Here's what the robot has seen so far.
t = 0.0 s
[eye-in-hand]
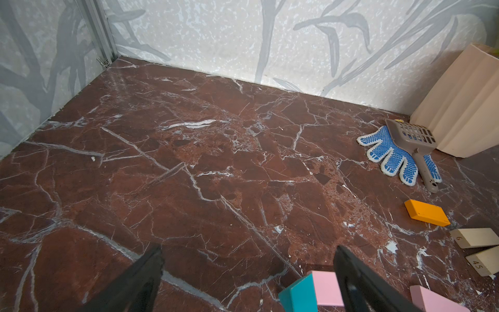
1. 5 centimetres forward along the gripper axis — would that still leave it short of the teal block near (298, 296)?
No
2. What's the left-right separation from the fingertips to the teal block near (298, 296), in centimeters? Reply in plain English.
It comes to 5 centimetres to the right.
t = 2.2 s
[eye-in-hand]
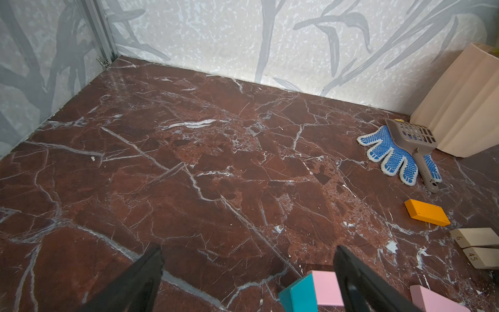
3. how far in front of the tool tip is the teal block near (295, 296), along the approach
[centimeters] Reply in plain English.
3 centimetres more.
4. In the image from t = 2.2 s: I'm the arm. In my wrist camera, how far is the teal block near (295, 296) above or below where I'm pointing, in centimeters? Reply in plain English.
10 centimetres down in the wrist view.
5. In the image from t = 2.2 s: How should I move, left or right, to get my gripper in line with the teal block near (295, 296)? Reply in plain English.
Hmm, right.
